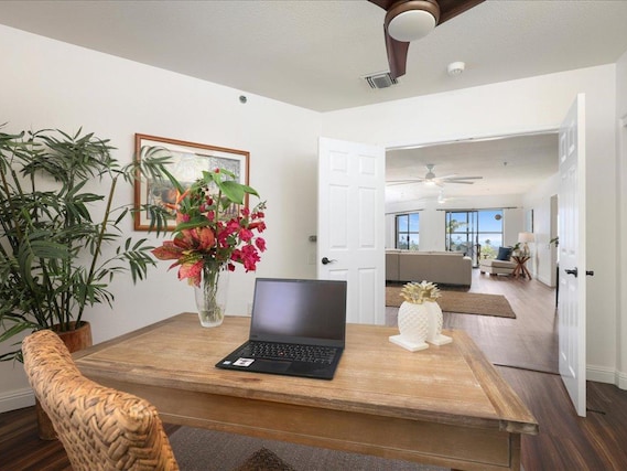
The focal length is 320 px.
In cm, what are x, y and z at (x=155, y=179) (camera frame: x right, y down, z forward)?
(-118, -42, 238)

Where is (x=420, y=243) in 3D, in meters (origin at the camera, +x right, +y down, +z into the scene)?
(3.82, 0.27, 11.32)

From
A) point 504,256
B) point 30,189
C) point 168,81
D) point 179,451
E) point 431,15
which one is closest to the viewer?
point 431,15

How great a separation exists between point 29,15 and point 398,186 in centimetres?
749

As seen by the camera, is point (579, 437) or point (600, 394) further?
point (600, 394)

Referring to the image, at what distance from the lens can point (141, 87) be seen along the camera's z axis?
8.68 feet

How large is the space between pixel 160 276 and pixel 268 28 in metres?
2.09

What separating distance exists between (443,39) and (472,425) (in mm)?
2406

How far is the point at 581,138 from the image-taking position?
2016 mm

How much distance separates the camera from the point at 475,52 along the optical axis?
2.38 metres

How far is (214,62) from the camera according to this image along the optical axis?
2600 mm

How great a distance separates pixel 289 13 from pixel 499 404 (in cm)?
224

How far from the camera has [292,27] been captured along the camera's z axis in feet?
6.91

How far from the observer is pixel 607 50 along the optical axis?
7.69 ft

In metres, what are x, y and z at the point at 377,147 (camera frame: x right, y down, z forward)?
(0.66, -0.92, 3.29)

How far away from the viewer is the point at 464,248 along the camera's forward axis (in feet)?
36.4

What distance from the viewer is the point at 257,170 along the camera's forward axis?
129 inches

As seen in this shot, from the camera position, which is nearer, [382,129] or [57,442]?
[57,442]

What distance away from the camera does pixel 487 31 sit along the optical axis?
2.12m

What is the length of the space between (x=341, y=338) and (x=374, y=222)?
2.34 m

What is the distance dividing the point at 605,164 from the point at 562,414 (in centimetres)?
194

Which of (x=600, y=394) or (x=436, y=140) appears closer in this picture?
(x=600, y=394)

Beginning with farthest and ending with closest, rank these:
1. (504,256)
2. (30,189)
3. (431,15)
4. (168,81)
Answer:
(504,256) > (168,81) > (30,189) > (431,15)
